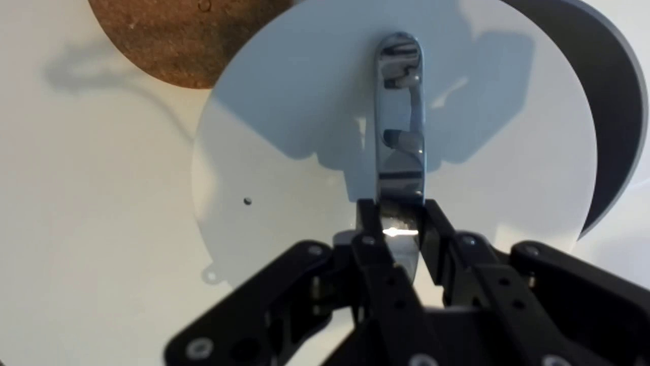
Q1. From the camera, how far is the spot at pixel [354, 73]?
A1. 0.171 m

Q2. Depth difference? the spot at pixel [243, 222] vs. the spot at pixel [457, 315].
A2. 0.106 m

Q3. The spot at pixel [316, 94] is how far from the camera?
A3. 0.174 m

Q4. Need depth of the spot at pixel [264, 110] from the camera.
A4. 0.177 m

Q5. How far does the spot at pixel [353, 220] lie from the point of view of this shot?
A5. 0.201 m

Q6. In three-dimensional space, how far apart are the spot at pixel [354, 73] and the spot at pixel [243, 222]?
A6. 0.096 m

